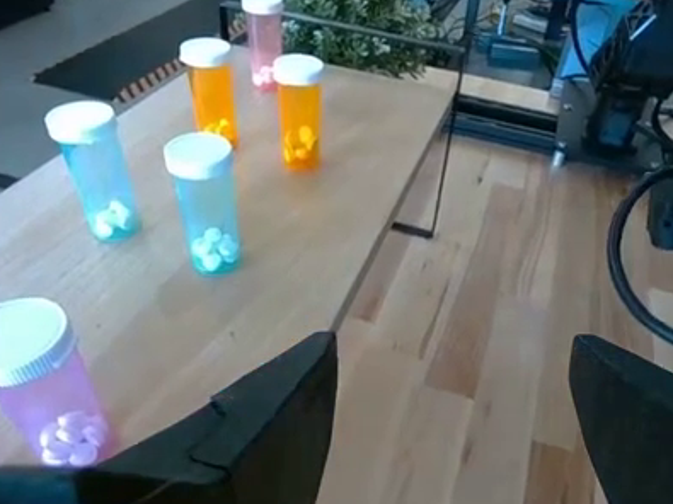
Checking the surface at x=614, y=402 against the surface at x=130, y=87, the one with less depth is the surface at x=614, y=402.
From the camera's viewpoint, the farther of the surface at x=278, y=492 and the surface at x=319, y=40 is the surface at x=319, y=40.
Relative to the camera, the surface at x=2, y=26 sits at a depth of three hundred one centimetres.
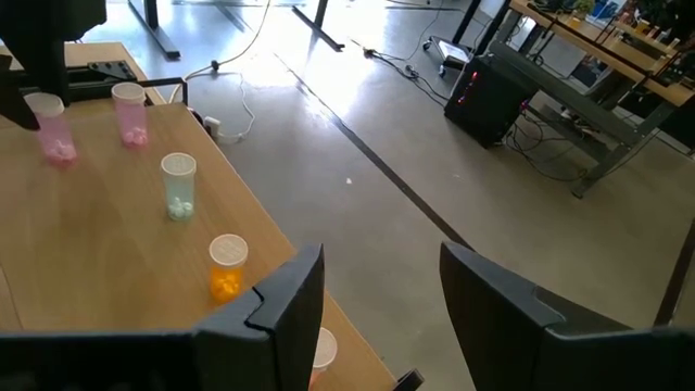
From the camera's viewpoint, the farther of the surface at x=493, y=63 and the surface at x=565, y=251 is the surface at x=493, y=63.
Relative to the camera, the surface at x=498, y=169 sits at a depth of two hundred forty-eight centimetres.
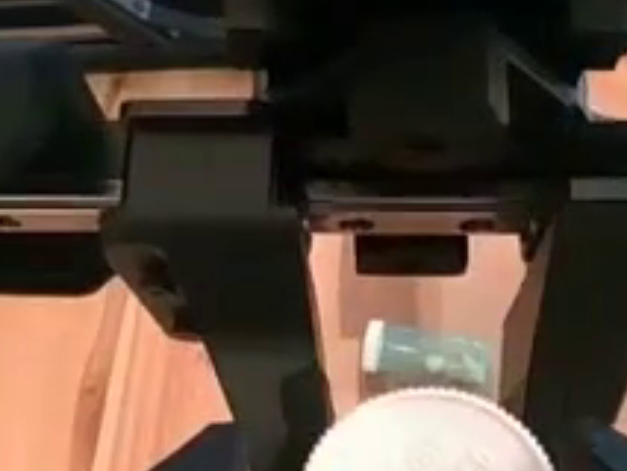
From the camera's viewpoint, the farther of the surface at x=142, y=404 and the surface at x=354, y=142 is the surface at x=142, y=404.
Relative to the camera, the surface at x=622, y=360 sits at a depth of fourteen centimetres.
